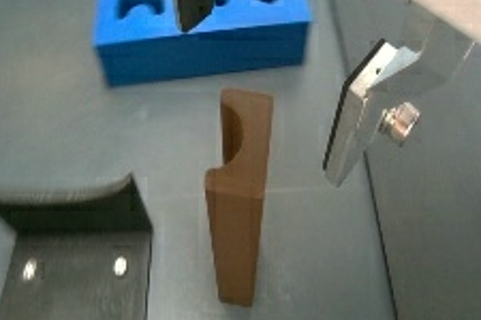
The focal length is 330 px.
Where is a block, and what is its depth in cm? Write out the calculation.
Position in the image: (236, 190)
Edges: (206, 194), (263, 200)
Span in the image = √((263 − 206)² + (200 − 194)²) = 57 px
Real span ≈ 2.7 cm
Depth = focal length × real span / span in the image = 330 × 2.7 / 57 = 15.6 cm
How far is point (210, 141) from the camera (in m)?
0.346
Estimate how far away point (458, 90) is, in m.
0.280
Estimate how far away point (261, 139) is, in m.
0.166
